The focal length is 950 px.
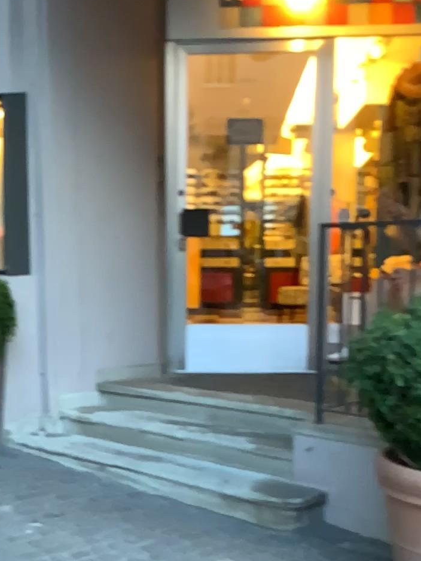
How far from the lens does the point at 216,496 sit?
13.7 feet

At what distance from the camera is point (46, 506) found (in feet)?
13.4

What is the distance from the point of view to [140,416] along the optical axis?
16.1 feet

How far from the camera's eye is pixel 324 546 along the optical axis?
12.1 feet

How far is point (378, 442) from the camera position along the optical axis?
3.20 m

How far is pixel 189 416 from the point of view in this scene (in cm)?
474

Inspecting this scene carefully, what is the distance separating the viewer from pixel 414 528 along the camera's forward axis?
3048mm

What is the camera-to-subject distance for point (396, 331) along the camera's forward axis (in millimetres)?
2994
